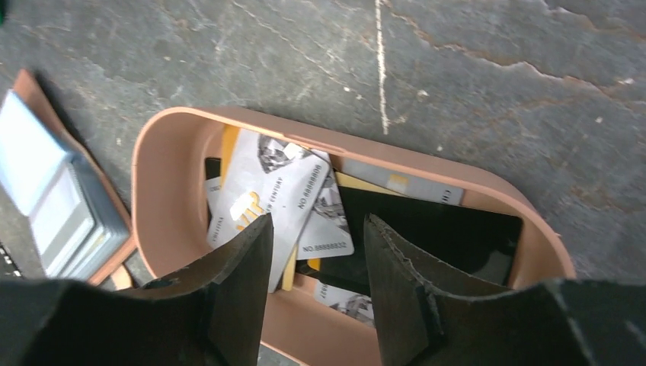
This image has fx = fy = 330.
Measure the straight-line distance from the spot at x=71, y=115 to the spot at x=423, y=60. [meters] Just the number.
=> 0.251
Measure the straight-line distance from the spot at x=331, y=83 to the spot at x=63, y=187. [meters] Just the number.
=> 0.214
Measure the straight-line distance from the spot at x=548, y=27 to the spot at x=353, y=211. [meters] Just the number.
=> 0.105
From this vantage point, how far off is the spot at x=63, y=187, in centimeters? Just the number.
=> 23.7
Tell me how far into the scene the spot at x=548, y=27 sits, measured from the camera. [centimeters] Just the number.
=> 12.0
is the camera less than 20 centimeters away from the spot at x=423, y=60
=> Yes.
